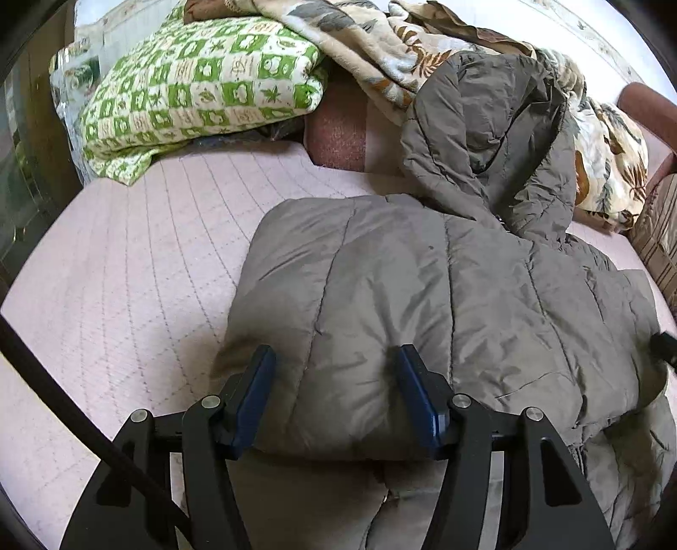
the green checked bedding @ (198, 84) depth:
23.2 centimetres.
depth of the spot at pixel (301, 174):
35.5 centimetres.
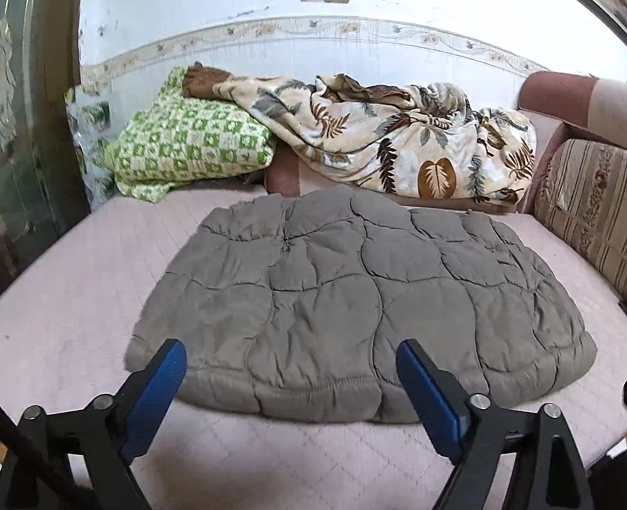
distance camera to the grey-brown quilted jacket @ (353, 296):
23.8 centimetres.
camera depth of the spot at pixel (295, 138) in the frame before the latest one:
42.1 centimetres.
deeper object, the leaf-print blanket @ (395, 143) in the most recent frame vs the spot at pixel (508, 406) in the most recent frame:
The leaf-print blanket @ (395, 143) in the most recent frame.
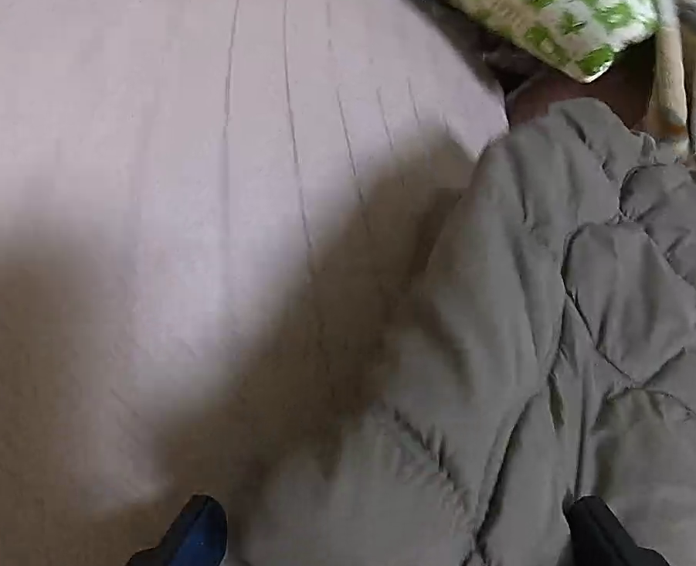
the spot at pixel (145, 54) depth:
19.8 centimetres.
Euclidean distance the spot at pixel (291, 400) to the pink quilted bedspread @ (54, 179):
11.3 centimetres.
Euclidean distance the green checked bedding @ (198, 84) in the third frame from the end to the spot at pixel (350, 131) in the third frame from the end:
24.1 centimetres.
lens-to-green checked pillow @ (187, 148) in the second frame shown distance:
64.6 centimetres.
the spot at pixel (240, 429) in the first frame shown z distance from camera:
6.8 centimetres.
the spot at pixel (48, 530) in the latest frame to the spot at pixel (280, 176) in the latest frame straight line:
16.0 centimetres.
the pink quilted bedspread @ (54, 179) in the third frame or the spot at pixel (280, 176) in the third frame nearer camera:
The pink quilted bedspread @ (54, 179) in the third frame.
